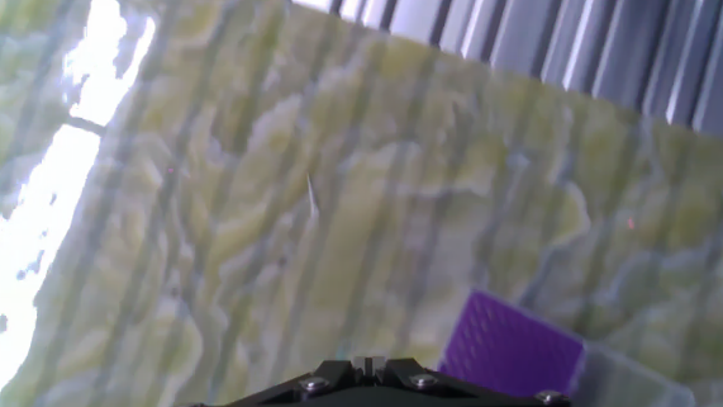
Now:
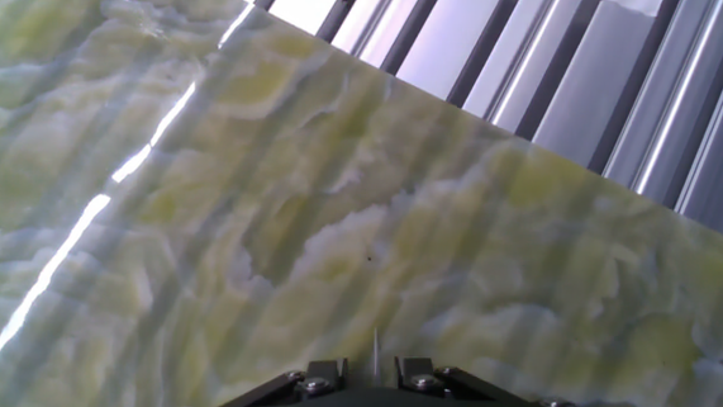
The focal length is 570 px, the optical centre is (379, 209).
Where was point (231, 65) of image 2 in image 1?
[175, 11]
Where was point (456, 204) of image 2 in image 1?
[346, 82]
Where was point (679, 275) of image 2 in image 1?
[492, 102]
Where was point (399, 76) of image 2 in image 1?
out of view
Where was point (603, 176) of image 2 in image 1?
[439, 46]
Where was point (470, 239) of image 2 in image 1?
[358, 103]
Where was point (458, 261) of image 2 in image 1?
[353, 119]
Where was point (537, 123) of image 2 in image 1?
[392, 16]
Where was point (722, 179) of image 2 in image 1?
[517, 33]
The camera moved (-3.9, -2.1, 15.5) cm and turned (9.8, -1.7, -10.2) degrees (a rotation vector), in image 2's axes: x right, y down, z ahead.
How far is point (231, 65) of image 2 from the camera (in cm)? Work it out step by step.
Same point in image 1: (175, 11)
Lens distortion: small
With the camera's turn undone = (175, 11) rotated by (-9.8, 1.7, 10.2) degrees = (231, 87)
Disparity in y = 87 − 65 = 22 px
Pixels from centre = 87 − 209 = -122 px
Depth = (focal length × move down − pixels from centre × move ahead) / disparity = (570 × (-2.1) − (-122) × 15.5) / 22 = (-1197 − (-1891)) / 22 = 694 / 22 = 31.5 cm
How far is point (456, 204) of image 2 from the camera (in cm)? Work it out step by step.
Same point in image 1: (346, 82)
Lens distortion: small
With the camera's turn undone = (346, 82) rotated by (-9.8, 1.7, 10.2) degrees = (377, 179)
Disparity in x = 377 − 456 = -79 px
Pixels from centre = 377 − 379 = -2 px
Depth = (focal length × move right − pixels from centre × move ahead) / disparity = (570 × (-3.9) − (-2) × 15.5) / (-79) = (-2223 − (-31)) / (-79) = -2192 / (-79) = 27.7 cm
